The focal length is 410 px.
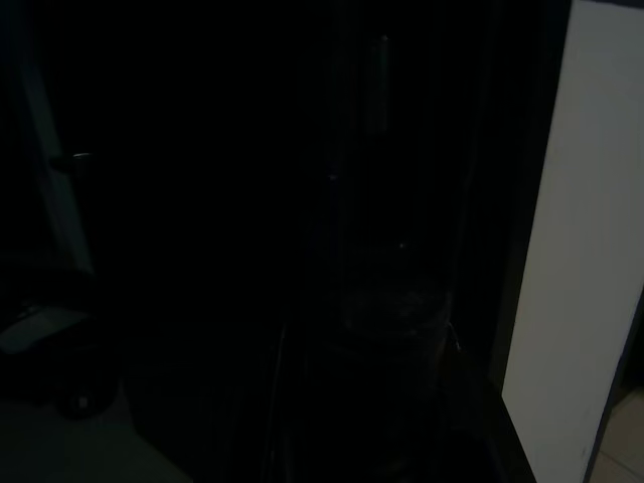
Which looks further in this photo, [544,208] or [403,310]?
[544,208]

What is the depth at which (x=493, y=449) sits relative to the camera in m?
0.061

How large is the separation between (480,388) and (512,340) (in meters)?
0.390

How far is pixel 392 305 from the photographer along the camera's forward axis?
0.216 ft

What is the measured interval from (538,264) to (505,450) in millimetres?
367

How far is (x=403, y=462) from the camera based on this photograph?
0.209 feet

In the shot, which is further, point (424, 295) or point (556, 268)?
point (556, 268)

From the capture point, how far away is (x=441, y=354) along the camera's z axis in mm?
66

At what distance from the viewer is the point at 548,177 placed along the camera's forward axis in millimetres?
350

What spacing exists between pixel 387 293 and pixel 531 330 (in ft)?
1.364

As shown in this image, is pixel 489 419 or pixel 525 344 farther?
pixel 525 344

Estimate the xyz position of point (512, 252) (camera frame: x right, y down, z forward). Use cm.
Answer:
(17.7, 1.4, 37.3)

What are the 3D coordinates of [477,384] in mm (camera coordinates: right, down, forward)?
(26, 24, 67)

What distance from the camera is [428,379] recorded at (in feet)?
0.210

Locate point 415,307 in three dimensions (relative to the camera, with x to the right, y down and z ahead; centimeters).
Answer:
(1.5, 1.1, 6.5)

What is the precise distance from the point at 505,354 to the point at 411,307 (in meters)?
0.406

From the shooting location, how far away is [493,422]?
0.063 m

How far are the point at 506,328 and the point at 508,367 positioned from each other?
0.055 m

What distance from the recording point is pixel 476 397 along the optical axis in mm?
65

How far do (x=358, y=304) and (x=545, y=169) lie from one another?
1.123 feet

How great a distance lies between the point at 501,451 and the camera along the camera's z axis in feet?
0.199
